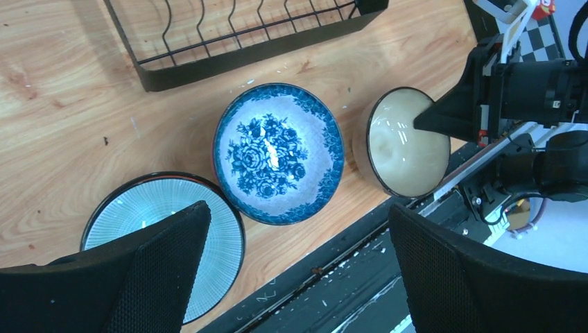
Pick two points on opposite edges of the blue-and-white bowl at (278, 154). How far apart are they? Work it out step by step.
Real span ≈ 11.7 cm
Edge pixels: (278, 83), (278, 224)
Span in the image = 224 - 83 = 141 px
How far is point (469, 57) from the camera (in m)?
0.295
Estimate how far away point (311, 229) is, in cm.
36.2
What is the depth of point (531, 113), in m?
0.283
